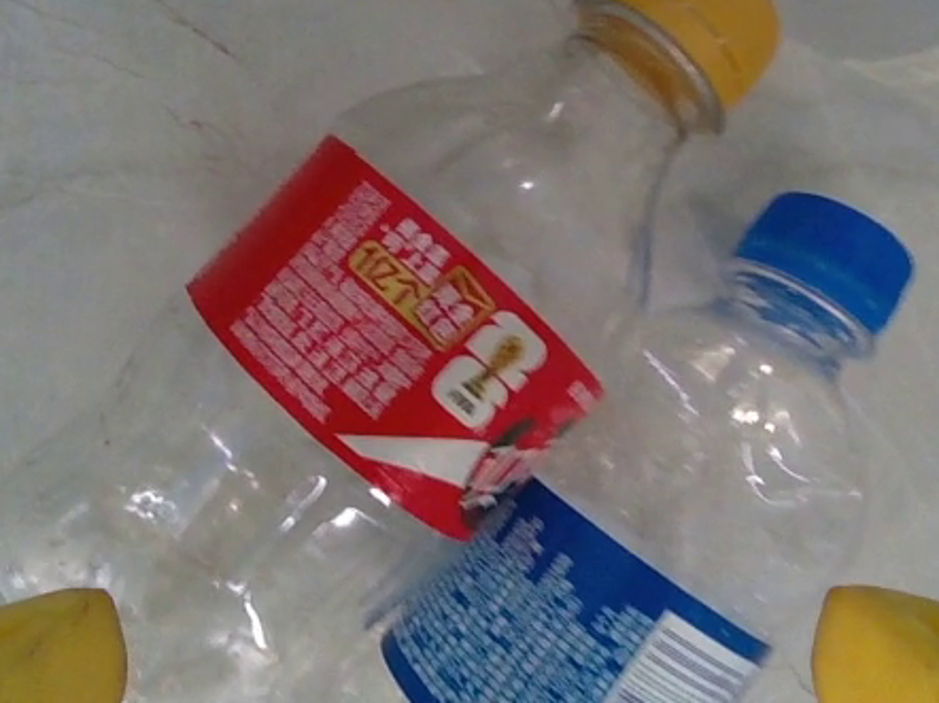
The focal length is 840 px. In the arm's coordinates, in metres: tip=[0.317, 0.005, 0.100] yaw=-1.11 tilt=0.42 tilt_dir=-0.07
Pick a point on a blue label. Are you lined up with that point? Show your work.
Blue label: at (581, 678)
Where the gripper would land: (430, 557)
Offset right in the picture: about 0.023 m
Offset up in the picture: about -0.023 m
Picture right, in the arm's axes = (cos(yaw), sin(yaw)) = (cos(-1.11), sin(-1.11)) = (0.445, -0.896)
Picture up, in the arm's axes = (-sin(yaw), cos(yaw)) = (0.896, 0.445)
Move = offset right * picture right + offset up * picture up = 0.023 * (0.445, -0.896) + (-0.023) * (0.896, 0.445) = (-0.010, -0.031) m
New position = tip + move = (0.317, 0.005) + (-0.010, -0.031) = (0.307, -0.026) m
Distance to move = sqrt((-0.010)^2 + (-0.031)^2) = 0.033 m
Lined up (within 0.02 m)? 0.033 >= 0.02, so no
